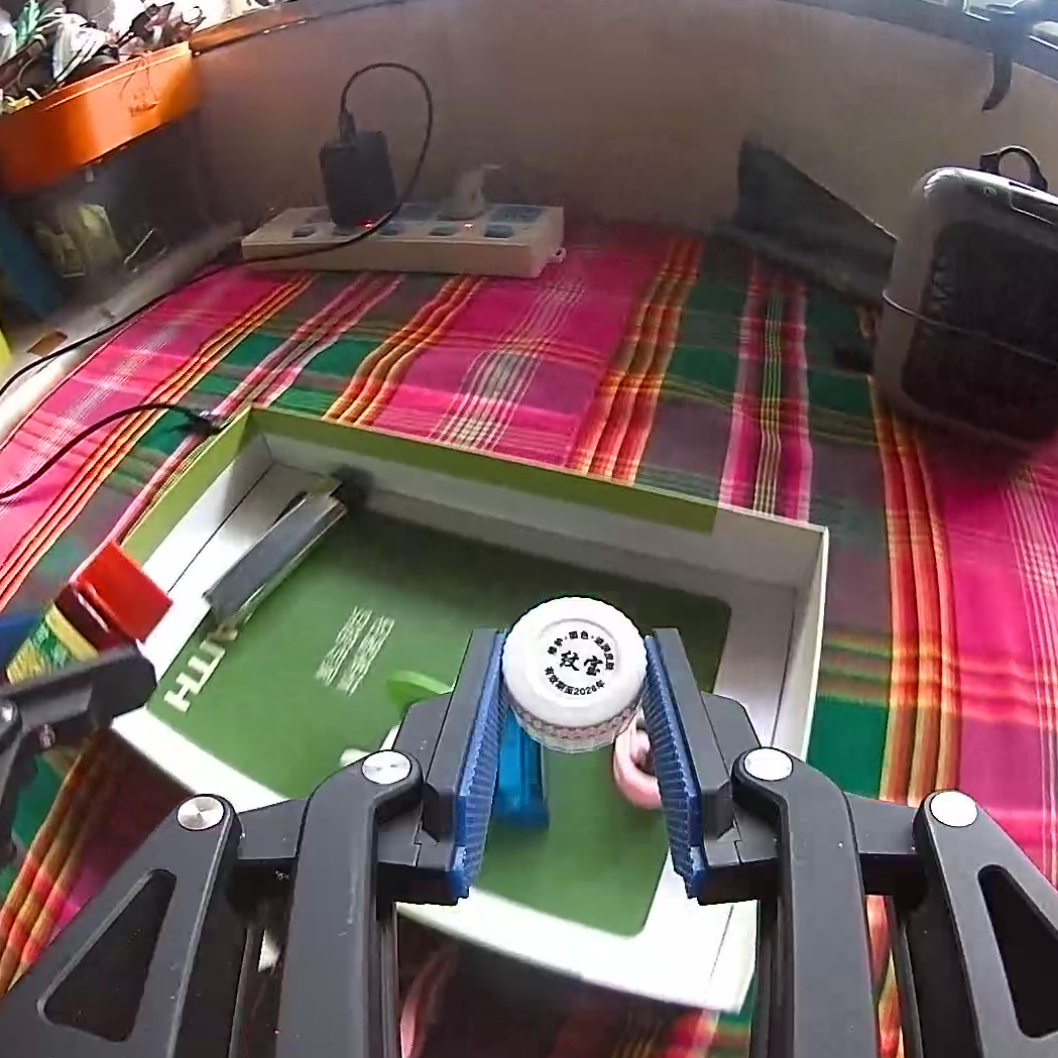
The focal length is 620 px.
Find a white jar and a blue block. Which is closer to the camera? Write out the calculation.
White jar: pixel (573, 669), depth ≈ 10.9 cm
Blue block: pixel (519, 775), depth ≈ 15.2 cm
Depths: 10.9 < 15.2
Closer to the camera: white jar
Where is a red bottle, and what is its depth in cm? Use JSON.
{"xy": [114, 593], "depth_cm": 13.1}
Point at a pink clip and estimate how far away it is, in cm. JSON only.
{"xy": [633, 770], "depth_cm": 15.7}
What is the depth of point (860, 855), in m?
0.064
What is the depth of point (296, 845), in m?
0.066
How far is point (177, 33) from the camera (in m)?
0.367
